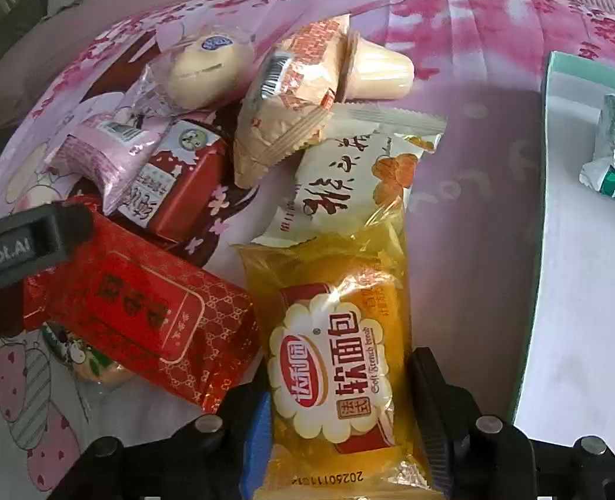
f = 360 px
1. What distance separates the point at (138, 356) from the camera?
about 13.7 centimetres
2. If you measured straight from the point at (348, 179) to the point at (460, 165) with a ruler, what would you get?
about 5.7 centimetres
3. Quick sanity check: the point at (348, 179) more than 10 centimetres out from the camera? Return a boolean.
true
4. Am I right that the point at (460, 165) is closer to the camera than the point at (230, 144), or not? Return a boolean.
true
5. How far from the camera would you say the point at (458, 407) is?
about 7.9 centimetres
